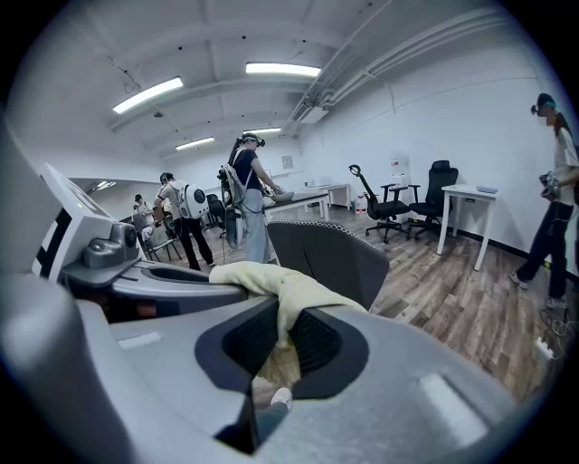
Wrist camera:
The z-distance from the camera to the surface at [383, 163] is 221 centimeters.
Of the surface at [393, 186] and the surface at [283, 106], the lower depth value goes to the surface at [393, 186].
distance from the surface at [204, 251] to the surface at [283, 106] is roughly 443 centimeters
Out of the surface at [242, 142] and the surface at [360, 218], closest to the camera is the surface at [242, 142].
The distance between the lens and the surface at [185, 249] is 158 centimeters.
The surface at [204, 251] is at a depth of 180 centimeters.
